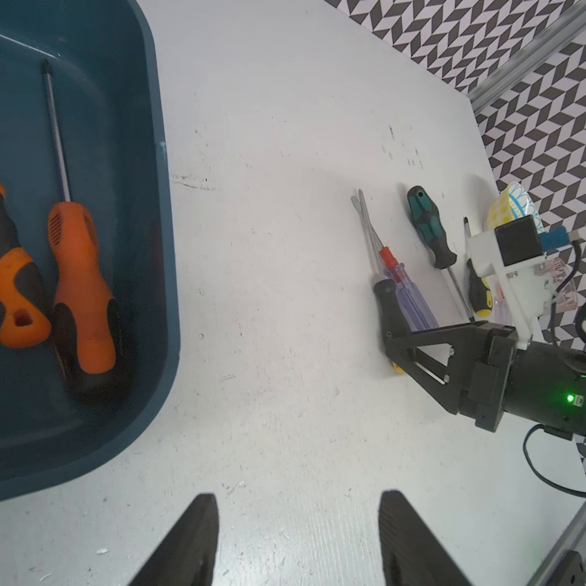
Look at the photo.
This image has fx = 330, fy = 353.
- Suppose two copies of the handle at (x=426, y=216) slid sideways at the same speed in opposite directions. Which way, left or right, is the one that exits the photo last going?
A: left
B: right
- A
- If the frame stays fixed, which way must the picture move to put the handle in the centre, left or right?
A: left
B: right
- A
